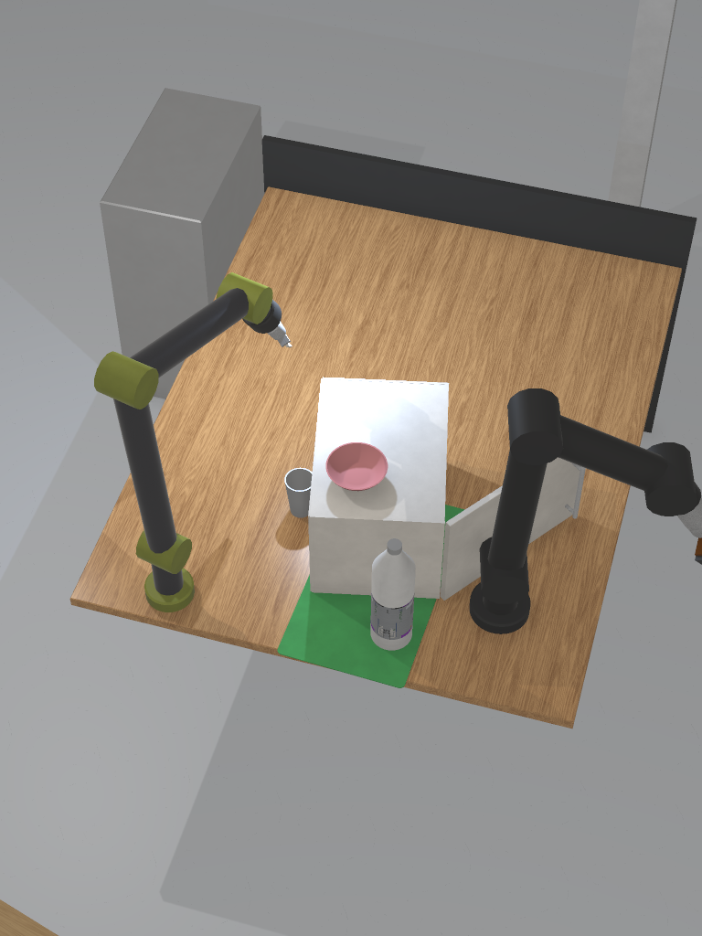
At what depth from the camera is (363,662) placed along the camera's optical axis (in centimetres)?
355.6

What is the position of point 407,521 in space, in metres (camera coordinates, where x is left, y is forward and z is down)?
(-0.114, 3.457, 0.108)

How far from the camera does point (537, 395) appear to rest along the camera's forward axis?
3165mm

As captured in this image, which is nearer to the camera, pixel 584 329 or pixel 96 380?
pixel 96 380

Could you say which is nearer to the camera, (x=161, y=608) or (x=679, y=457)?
(x=679, y=457)

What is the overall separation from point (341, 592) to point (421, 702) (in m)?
0.684

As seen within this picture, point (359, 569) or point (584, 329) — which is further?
point (584, 329)

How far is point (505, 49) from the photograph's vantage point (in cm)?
591.1

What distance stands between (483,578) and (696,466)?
142.5cm

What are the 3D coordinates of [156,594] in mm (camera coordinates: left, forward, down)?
(413, 3624, 269)

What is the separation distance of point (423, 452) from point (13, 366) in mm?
1807

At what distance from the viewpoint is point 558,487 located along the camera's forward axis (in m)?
3.663

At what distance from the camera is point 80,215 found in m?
5.369

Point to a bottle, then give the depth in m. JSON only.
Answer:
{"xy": [392, 597], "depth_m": 3.426}

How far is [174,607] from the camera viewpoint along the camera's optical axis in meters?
3.621

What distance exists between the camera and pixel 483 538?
3587 mm

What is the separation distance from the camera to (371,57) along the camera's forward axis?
5883 millimetres

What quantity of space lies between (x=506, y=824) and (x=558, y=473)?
3.044 feet
